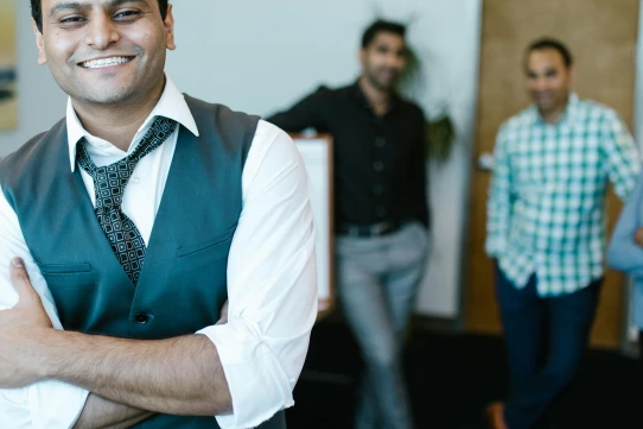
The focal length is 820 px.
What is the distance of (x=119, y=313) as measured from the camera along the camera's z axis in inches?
51.2

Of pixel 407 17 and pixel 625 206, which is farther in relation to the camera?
pixel 407 17

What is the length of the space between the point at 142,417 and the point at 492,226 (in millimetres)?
2248

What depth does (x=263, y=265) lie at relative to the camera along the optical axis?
1.26 m

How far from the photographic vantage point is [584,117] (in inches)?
120

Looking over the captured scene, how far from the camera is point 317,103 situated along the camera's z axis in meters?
3.24

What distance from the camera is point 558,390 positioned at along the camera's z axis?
3.05 metres

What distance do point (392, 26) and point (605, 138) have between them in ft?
2.95

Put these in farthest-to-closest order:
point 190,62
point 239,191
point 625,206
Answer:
point 190,62 → point 625,206 → point 239,191

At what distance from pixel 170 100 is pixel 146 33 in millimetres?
113

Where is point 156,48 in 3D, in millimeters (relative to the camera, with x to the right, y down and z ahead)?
(-263, -264, 1297)

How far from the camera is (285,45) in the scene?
5.15 meters

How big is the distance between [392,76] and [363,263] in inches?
28.6

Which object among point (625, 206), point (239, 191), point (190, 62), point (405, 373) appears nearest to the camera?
point (239, 191)

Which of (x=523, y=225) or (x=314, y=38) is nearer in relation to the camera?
(x=523, y=225)

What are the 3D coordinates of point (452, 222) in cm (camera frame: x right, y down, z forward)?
(79, 5, 496)

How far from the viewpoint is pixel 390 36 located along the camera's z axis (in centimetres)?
314

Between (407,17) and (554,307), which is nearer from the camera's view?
(554,307)

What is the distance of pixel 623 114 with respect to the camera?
15.1 feet

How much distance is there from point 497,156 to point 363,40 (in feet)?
2.30

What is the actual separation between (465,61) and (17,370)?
397cm

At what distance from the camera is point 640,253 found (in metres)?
2.55

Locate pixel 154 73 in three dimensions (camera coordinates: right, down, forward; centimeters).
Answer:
(-27, -22, 130)
